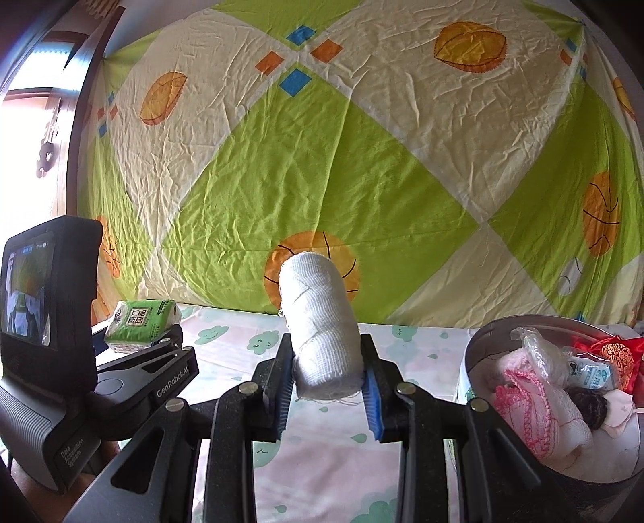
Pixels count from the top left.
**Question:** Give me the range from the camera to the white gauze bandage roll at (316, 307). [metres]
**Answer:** roughly 0.110 metres

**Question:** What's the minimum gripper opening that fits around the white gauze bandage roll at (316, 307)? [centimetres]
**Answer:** roughly 3.0 centimetres

